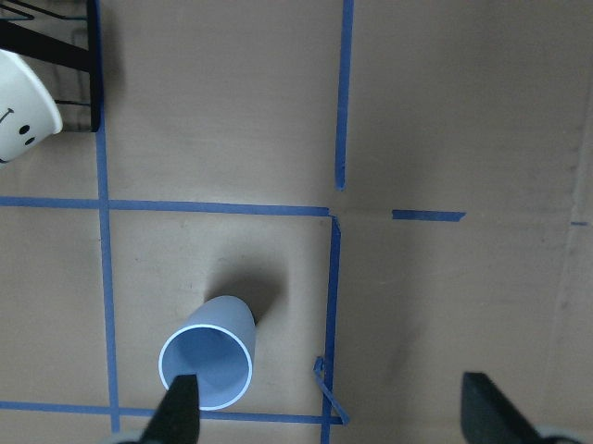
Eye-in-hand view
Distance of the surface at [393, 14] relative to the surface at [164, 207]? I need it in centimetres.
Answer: 29.0 cm
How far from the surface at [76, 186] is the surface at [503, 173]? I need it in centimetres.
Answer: 42.8 cm
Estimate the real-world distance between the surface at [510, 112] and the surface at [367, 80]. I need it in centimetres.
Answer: 14.2 cm
